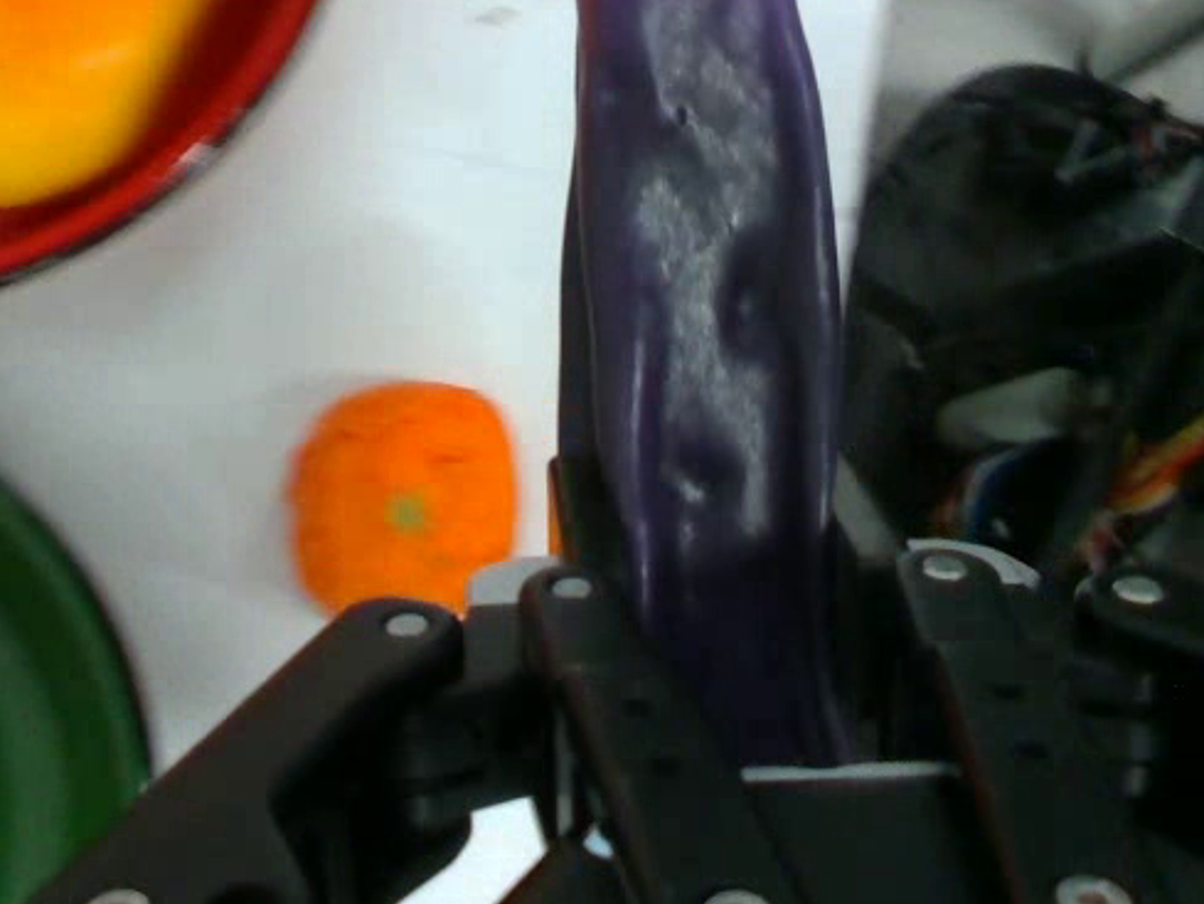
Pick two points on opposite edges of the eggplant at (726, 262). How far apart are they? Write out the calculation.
Actual size: about 3.0 cm
Edge pixels: (582, 273), (835, 255)
Apparent size = sqrt((835 - 582)^2 + (273 - 255)^2) = 254 px
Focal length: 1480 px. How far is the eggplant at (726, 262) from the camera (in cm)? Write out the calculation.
Distance = focal length * actual size / apparent size = 1480 * 3.0 / 254 = 17.5 cm
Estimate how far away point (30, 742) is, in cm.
35.5
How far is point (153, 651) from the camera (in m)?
0.365
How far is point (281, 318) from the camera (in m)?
0.378
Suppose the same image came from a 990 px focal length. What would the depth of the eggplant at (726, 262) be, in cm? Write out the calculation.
Distance = focal length * actual size / apparent size = 990 * 3.0 / 254 = 11.7 cm
